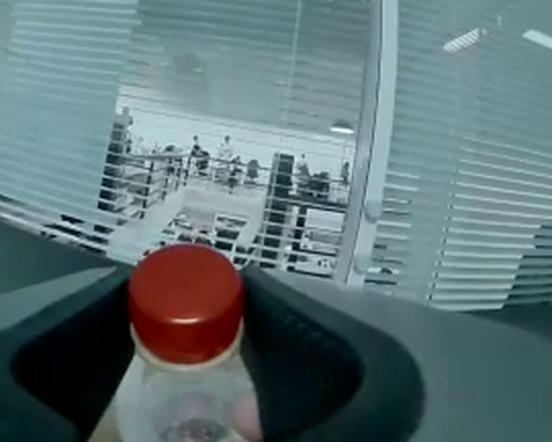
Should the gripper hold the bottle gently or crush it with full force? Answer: Gently
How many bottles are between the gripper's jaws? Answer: One bottle
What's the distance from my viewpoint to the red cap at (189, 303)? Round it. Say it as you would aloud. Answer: ten centimetres
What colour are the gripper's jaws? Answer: Black
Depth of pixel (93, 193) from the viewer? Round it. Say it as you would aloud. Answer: fifty-five centimetres
